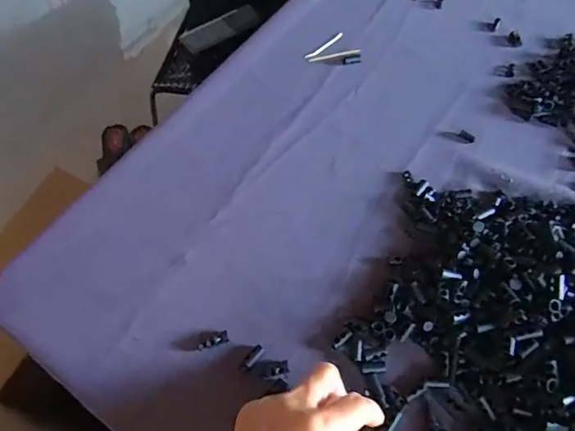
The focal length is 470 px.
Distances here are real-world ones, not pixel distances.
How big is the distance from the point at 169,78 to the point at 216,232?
0.432m

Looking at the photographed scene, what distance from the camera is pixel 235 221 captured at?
0.421 meters

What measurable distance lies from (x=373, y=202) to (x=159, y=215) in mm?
193

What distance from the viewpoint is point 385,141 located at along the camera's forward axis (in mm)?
462

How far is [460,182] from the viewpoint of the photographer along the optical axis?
42.8 cm

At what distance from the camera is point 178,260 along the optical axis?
0.399m

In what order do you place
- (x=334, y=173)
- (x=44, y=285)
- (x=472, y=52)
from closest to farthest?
(x=44, y=285) → (x=334, y=173) → (x=472, y=52)

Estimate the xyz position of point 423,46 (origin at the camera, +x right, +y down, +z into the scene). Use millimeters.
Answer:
(153, -190, 526)

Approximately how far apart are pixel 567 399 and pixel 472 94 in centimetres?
30.8

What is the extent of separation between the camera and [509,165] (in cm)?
44.0

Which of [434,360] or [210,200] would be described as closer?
[434,360]

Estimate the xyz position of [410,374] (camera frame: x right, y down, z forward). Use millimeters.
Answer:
(90, 115, 341)

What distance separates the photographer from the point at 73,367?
1.165ft

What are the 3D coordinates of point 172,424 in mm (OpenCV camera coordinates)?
(-82, 150, 335)

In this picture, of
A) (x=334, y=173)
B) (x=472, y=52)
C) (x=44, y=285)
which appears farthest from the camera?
(x=472, y=52)

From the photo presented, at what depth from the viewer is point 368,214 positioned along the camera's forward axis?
420 mm

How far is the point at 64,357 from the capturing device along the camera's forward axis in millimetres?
359

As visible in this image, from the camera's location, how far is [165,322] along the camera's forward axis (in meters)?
0.371

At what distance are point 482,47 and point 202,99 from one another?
0.313 m

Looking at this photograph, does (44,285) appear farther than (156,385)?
Yes

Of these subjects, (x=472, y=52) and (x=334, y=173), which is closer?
(x=334, y=173)

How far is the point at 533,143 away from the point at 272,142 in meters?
0.253

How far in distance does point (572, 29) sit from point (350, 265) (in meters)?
0.384
